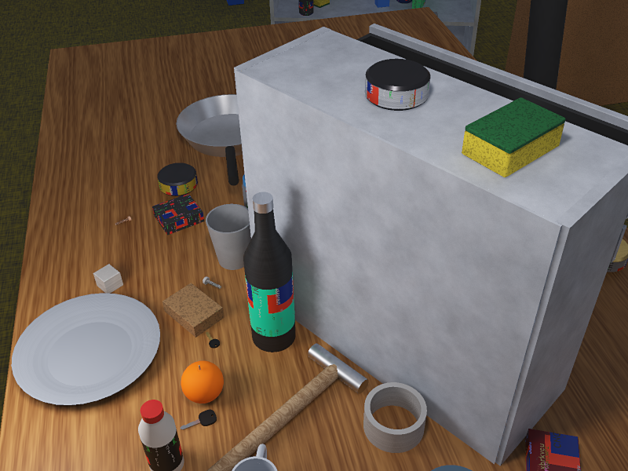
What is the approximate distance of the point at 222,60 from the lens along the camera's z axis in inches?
78.93

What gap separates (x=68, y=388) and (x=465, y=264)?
675mm

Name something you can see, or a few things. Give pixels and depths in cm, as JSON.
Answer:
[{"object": "can", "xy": [177, 179], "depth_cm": 150.5}, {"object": "sponge", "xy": [512, 136], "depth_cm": 77.8}]

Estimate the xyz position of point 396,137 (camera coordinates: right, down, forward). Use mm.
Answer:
(102, -120, 852)

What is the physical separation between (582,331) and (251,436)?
0.508 m

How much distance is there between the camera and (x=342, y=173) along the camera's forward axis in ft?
3.065

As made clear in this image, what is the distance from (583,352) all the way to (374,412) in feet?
1.240

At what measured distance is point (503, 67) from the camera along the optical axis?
127.76 inches

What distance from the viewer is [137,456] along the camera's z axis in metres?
1.033

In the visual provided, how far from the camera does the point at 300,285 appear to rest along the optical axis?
1.162 metres

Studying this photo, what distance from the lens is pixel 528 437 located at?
3.333 ft

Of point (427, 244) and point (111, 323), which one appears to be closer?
point (427, 244)

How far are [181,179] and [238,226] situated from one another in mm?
235

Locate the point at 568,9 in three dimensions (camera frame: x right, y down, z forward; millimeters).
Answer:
(964, -854, 2625)

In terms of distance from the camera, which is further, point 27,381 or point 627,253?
point 627,253

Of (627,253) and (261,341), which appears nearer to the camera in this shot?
(261,341)

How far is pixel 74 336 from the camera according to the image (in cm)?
120.9

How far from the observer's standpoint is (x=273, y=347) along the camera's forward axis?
1171 mm
